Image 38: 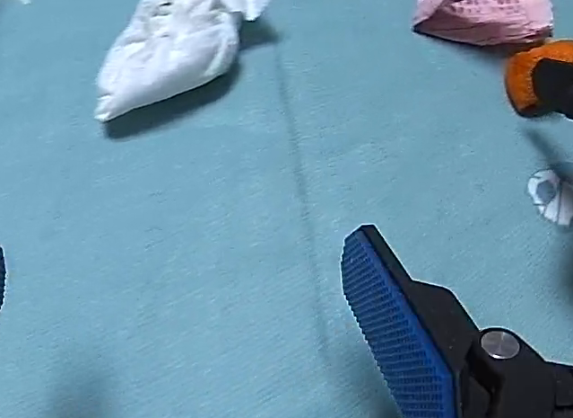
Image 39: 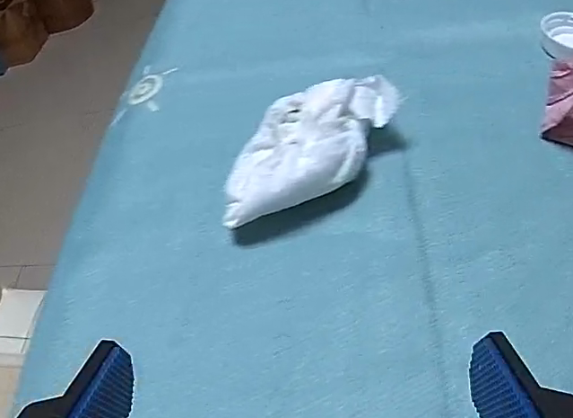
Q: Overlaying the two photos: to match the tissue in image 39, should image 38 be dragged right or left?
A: right
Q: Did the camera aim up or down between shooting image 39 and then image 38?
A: down
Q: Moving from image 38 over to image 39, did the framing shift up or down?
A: up
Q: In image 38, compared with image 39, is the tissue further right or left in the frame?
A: left
